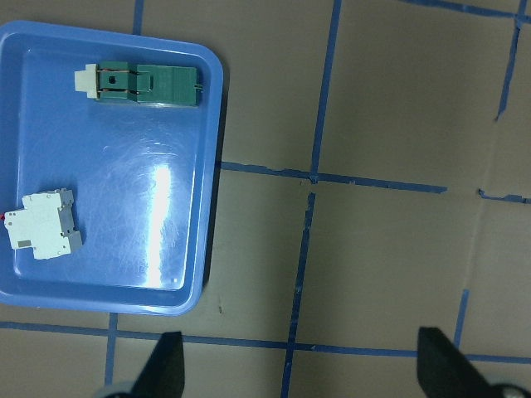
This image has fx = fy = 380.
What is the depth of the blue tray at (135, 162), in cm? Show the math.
Physical span ~ 33.3 cm
Edge pixels: (93, 309), (112, 33)
Span in the image = sqrt((112 - 93)**2 + (309 - 33)**2) = 277 px
Distance = focal length * physical span / span in the image = 380 * 33.3 / 277 = 45.7 cm
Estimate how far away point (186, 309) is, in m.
0.485
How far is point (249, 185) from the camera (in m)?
0.500
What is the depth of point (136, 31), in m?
0.464
